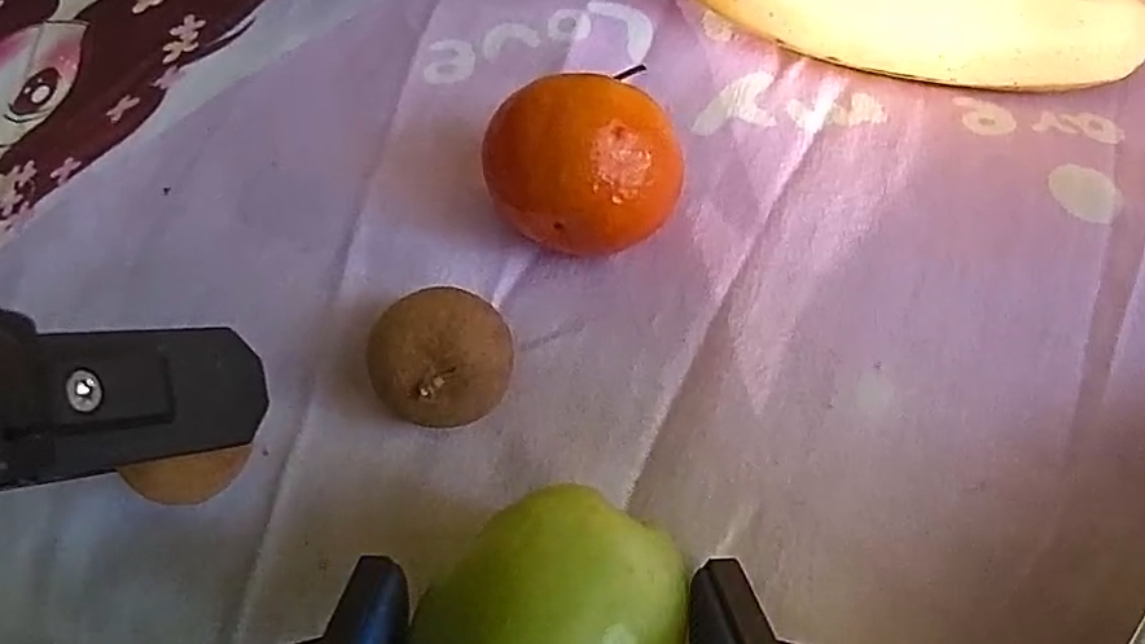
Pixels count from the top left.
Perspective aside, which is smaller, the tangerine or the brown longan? the brown longan
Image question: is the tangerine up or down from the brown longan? up
